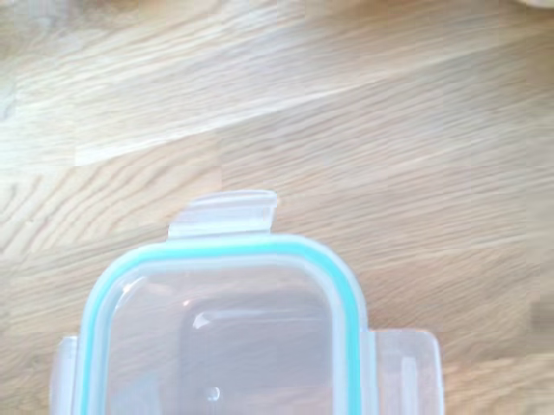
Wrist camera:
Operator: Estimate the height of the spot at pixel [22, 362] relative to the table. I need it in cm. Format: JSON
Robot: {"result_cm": 0.0}
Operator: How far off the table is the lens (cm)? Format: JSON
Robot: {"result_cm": 26.0}
